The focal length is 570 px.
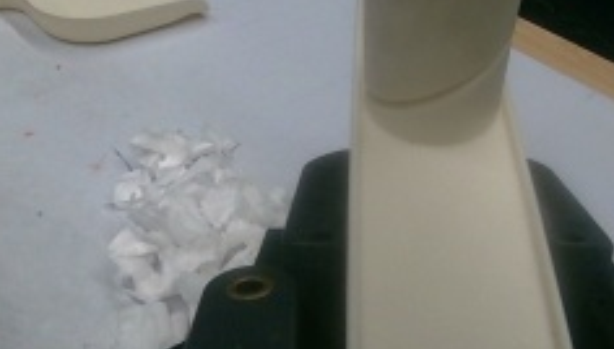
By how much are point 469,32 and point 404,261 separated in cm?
3.5

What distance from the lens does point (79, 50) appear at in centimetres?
36.6

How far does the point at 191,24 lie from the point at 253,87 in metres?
0.085

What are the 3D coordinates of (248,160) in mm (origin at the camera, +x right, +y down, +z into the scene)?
(-29, -7, 302)

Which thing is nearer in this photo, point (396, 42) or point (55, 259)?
point (396, 42)

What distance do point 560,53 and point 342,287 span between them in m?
0.451

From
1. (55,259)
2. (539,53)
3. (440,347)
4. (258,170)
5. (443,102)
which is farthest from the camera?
(539,53)

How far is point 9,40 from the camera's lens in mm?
368

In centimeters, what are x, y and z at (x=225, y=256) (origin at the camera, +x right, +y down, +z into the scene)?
(-3.1, 3.2, 22.6)

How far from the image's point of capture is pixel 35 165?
0.945 feet

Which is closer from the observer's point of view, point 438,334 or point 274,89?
point 438,334

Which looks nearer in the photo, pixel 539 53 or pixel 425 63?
pixel 425 63

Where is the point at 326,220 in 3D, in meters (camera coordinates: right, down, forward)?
(0.003, 0.007, 0.088)

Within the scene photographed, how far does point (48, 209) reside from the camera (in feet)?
0.878

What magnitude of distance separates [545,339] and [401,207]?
0.028 m

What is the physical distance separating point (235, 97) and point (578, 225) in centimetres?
27.9

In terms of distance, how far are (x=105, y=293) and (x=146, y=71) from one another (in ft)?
0.534

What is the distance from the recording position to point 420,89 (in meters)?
0.092

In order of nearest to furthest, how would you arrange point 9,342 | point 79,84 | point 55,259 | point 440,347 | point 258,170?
point 440,347 < point 9,342 < point 55,259 < point 258,170 < point 79,84

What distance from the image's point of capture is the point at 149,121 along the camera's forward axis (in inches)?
12.61

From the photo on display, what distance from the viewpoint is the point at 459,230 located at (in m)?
0.081

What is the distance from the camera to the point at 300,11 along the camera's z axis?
43.3 centimetres

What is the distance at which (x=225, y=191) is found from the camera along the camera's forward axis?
24.5 cm
